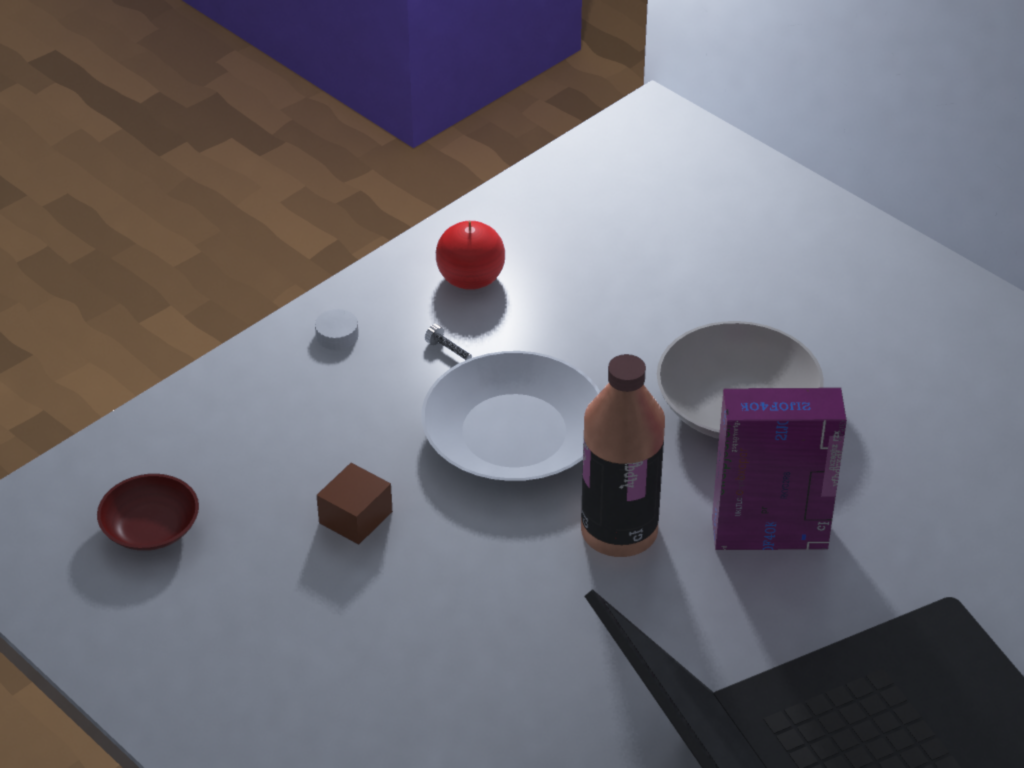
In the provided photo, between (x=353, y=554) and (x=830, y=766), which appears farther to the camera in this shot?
(x=353, y=554)

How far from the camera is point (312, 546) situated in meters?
1.862

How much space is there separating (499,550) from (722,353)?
306mm

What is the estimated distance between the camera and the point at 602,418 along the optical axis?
1763 millimetres

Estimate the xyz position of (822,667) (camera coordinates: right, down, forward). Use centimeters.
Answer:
(24.8, 22.6, 175.1)

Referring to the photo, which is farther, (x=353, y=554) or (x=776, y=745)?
(x=353, y=554)

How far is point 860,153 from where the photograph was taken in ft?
7.109

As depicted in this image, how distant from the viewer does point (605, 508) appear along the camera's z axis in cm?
181.6

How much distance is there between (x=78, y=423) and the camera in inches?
113.08

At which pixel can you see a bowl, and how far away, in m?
(148,511), 1.886 m

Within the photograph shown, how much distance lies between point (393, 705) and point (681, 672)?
24.0 centimetres

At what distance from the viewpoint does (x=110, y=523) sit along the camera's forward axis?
1.866 meters

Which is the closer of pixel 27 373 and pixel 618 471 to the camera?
pixel 618 471

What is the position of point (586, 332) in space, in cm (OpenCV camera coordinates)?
(7.0, -4.8, 205.6)

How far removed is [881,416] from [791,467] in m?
0.217

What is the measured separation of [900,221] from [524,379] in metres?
0.442

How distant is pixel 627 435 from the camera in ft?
5.770

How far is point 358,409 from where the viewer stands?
1982mm
